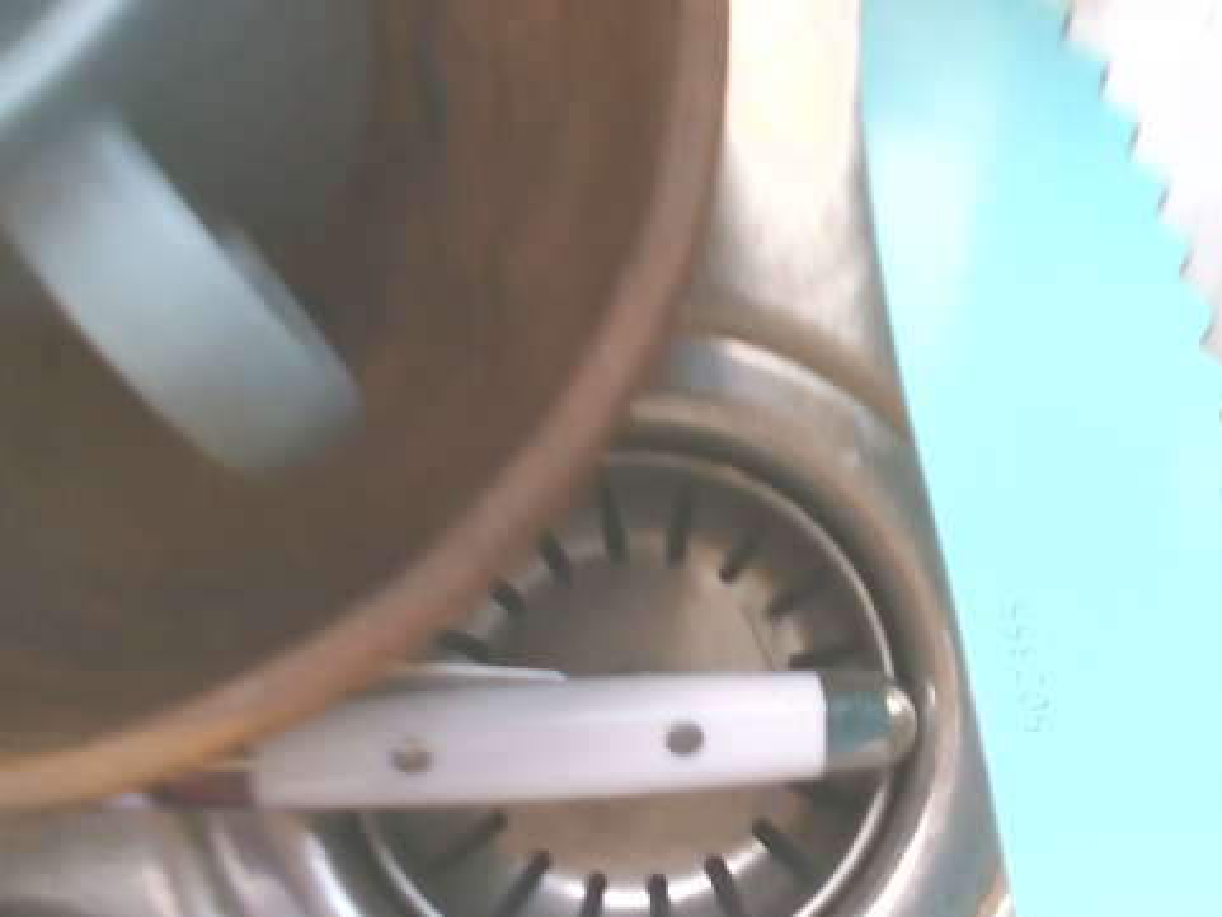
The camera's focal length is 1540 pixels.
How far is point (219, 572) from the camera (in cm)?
18.5
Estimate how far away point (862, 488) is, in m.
0.217
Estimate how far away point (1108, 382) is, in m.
0.213
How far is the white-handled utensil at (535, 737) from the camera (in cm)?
19.4
